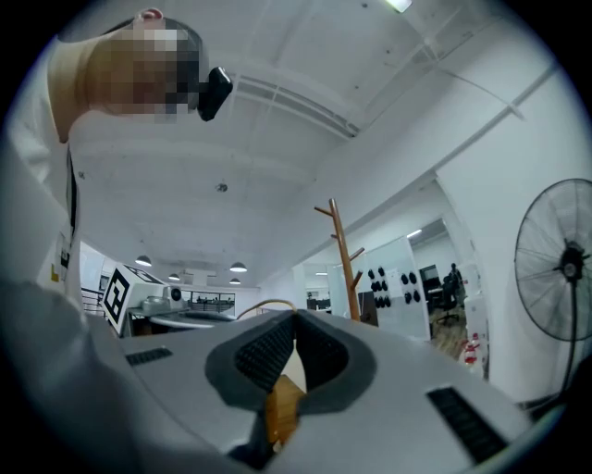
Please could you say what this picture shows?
It shows a gripper's view of a white-walled room, with a person at the upper left, a branching wooden stand near the middle and a large fan on the right.
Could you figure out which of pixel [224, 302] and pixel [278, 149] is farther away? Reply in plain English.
Between pixel [224, 302] and pixel [278, 149], the more distant from the lens is pixel [224, 302].
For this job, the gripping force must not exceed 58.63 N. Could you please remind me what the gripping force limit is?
58.63 N
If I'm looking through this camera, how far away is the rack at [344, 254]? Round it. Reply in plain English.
Measured from the camera, the rack at [344, 254] is 0.5 meters away.
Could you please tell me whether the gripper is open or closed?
Closed or nearly closed at the tips
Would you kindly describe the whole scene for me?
This is a wide fisheye view of a bright indoor room with white walls and a high white ceiling. Two dark ribbed gripper fingers are in the foreground, and a person with a blurred face leans in at the upper left. A wooden coat stand, a board of dark rounded items and a large fan stand further back or to the right.
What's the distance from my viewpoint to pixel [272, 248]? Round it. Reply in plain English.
From where the picture was taken, pixel [272, 248] is about 4.8 meters away.
